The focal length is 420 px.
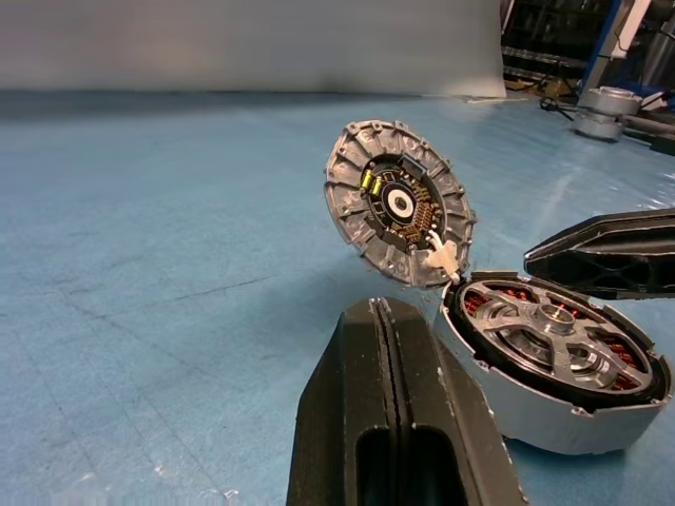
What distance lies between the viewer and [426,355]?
0.074m

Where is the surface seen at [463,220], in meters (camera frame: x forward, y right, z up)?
(0.227, 0.068, 0.020)

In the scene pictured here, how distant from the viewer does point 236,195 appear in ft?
1.058

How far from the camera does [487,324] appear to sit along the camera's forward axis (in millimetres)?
176

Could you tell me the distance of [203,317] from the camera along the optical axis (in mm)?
202

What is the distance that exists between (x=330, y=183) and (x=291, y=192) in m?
0.163

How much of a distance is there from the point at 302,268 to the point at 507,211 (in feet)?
0.747

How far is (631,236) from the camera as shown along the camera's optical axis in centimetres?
14.4

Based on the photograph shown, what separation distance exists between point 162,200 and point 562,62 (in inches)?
47.38

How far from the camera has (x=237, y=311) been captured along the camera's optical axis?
210 mm

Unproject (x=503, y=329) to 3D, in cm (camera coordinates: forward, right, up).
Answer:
(17.6, 7.0, -3.1)

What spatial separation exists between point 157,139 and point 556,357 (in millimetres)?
390

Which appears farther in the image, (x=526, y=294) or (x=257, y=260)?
(x=257, y=260)

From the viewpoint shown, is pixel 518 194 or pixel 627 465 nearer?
pixel 627 465

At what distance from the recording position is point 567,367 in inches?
6.23

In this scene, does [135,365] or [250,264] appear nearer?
[135,365]

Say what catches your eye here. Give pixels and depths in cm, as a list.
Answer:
- housing (554, 364): 15.9 cm
- rotor (547, 330): 17.6 cm

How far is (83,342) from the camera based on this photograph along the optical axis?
177mm
